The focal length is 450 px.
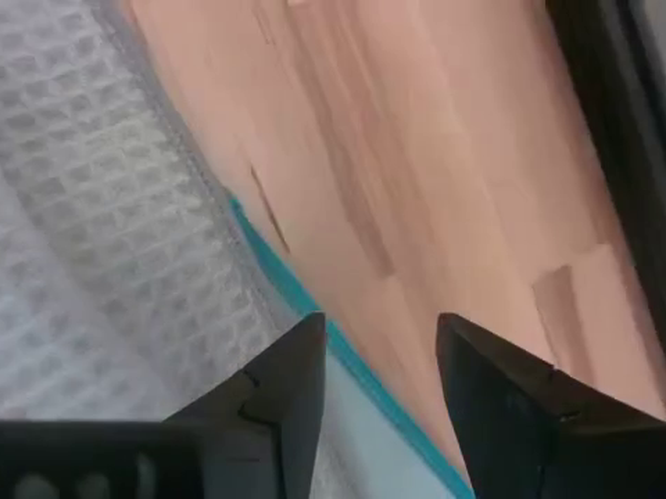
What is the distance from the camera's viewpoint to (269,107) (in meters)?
0.139

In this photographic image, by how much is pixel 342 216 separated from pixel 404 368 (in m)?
0.055

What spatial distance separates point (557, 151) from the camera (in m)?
0.169

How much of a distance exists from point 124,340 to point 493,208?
5.01 inches

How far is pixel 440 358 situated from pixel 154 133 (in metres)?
0.099

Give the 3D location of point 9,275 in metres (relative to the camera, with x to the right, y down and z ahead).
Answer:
(-0.085, 0.007, 0.119)

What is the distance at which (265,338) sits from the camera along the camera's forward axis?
0.137 m

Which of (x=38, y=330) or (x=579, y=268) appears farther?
(x=579, y=268)

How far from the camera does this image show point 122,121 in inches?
5.01

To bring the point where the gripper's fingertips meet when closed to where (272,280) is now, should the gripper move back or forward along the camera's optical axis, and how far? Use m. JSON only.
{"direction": "forward", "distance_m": 0.029}

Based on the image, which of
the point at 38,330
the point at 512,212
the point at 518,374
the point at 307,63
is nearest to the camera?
the point at 518,374

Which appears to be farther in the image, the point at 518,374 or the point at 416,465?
the point at 416,465

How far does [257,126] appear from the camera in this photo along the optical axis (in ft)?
0.453

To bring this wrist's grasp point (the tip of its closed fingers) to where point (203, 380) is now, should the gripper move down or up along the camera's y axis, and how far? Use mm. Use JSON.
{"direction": "down", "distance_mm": 19}

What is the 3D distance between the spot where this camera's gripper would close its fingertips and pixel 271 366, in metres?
0.040

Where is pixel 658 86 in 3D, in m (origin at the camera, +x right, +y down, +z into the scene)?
(0.119, -0.060, 0.162)

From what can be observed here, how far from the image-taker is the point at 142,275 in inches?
5.05

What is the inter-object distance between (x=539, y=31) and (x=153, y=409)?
18.5cm

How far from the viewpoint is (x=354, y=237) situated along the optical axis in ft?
0.480

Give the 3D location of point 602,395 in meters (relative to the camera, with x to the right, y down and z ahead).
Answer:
(0.039, 0.021, 0.065)

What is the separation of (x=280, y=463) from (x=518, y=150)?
0.143 m

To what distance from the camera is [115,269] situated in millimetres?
126

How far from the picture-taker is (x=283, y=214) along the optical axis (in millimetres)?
140

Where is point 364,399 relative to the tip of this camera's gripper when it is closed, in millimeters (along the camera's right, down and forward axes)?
(-2, 30, 37)

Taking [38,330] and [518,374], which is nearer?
[518,374]

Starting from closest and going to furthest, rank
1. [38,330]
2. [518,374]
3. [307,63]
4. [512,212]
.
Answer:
[518,374], [38,330], [307,63], [512,212]
